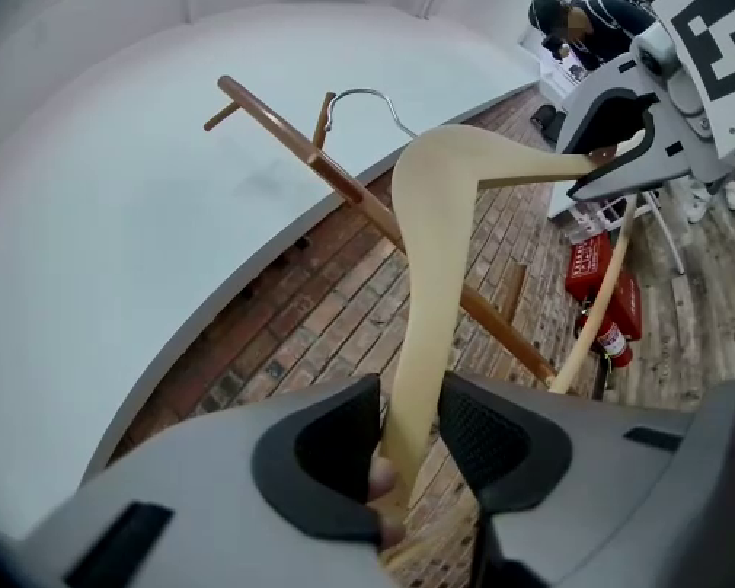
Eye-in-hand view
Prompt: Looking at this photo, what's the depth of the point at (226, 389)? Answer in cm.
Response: 46.4 centimeters or so.

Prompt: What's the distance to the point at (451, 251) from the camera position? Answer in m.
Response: 0.096 meters.

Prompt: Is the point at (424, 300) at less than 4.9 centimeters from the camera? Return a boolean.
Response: False

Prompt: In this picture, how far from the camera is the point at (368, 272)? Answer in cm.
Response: Maybe 60.1 centimeters.

